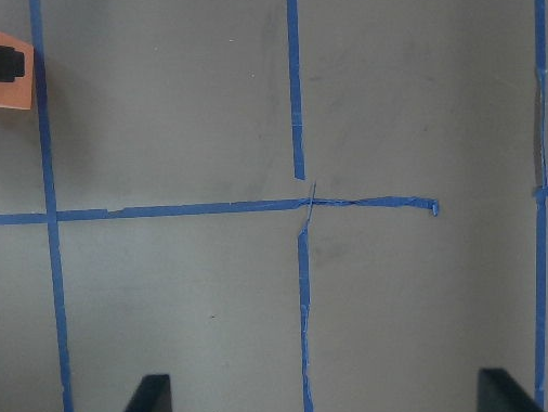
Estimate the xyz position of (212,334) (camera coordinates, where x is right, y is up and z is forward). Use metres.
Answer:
(-0.062, -0.129, 0.509)

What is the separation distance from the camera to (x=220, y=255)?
0.501m

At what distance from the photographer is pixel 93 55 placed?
481 millimetres

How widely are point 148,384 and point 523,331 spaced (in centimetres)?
47.4

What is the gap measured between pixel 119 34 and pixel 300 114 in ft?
0.616

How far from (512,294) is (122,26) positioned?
464mm

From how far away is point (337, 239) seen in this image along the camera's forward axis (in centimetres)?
49.8

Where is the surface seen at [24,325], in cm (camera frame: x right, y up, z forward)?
(-25.1, -12.0, 50.9)

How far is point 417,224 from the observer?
0.496 metres

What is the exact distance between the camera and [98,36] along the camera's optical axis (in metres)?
0.479

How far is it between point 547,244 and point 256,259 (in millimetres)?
291

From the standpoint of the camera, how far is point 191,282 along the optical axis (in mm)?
504

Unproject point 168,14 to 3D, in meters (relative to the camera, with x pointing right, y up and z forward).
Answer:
(-0.100, 0.181, 0.476)

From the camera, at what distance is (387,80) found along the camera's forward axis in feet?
1.579

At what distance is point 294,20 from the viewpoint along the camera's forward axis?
47.6 cm

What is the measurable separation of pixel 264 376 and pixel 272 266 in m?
0.115

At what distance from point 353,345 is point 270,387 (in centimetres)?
9.5

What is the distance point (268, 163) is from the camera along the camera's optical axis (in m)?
0.491
